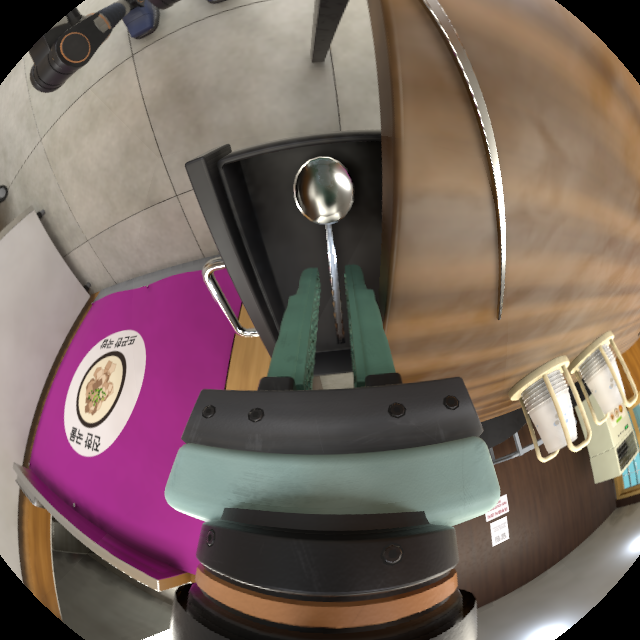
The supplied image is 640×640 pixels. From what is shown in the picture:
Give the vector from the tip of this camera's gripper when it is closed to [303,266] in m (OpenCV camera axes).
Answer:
(-0.023, -0.017, 0.040)

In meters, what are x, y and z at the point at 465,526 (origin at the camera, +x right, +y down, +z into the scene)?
(1.321, 1.875, 1.299)

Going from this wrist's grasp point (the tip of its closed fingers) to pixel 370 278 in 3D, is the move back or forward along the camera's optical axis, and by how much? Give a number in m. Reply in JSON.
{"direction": "forward", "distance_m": 0.053}

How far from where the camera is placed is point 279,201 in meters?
0.16

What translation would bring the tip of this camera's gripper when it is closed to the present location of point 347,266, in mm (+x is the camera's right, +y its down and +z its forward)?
(10, -6, -9)

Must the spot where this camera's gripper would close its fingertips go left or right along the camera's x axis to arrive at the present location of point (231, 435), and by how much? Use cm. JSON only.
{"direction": "left", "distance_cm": 3.2}

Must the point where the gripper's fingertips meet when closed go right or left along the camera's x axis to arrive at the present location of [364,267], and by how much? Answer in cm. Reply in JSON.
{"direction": "right", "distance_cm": 3.1}

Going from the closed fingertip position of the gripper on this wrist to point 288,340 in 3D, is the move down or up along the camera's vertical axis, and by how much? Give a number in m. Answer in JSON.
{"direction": "down", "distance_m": 0.039}

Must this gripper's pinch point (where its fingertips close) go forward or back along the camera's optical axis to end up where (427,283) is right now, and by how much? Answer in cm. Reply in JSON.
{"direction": "back", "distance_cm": 5.9}

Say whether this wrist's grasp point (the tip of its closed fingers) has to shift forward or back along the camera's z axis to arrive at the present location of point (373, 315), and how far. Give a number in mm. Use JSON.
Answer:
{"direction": "back", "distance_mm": 59}

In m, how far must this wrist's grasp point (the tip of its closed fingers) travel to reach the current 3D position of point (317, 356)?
0.16

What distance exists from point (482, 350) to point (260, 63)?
0.84 meters

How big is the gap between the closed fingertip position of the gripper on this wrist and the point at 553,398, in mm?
311

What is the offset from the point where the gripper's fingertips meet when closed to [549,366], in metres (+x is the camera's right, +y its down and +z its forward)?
(0.286, 0.090, 0.037)

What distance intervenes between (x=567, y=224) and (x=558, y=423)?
27.2 cm

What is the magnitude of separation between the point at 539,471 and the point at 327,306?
3.03 meters

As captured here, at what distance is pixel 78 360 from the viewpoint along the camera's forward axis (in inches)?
23.79

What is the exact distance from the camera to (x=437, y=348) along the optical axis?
5.96 inches

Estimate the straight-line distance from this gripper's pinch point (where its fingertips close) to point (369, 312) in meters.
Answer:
0.06

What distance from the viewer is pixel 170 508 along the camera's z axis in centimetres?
31.2
